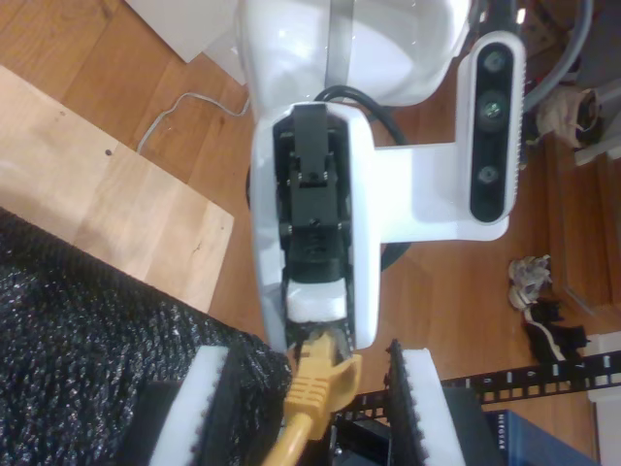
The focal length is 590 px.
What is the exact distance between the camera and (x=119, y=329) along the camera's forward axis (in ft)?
1.704

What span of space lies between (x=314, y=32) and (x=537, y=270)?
2.752m

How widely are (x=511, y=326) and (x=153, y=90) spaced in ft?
6.290

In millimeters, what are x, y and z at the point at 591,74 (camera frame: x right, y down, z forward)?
(1735, -993, 3775)

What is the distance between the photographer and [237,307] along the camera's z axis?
5.284 feet

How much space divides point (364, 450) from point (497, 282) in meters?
2.187

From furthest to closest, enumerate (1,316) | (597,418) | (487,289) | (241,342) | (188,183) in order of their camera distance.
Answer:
(597,418) > (487,289) > (188,183) > (241,342) > (1,316)

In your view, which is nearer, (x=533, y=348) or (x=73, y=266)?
(x=73, y=266)

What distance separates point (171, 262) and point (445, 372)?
1.794 meters

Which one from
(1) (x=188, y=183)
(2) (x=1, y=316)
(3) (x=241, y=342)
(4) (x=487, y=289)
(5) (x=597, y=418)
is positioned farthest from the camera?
(5) (x=597, y=418)

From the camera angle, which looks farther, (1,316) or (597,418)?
(597,418)

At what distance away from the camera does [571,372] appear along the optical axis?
1.705 ft

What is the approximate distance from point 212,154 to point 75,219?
1219 mm

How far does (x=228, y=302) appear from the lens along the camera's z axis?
62.59 inches

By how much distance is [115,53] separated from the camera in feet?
5.446

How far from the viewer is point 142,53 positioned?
1727 mm

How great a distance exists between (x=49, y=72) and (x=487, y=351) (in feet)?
6.449

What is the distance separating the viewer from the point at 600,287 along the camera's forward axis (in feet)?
9.981

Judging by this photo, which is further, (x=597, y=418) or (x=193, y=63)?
(x=597, y=418)

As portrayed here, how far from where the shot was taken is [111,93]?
1.614 metres

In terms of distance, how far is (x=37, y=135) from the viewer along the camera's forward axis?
62.4cm

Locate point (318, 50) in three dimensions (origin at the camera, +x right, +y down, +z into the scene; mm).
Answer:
(1, -116, 382)

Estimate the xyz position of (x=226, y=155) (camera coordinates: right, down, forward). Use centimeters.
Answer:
(-28.7, -23.7, 186.3)
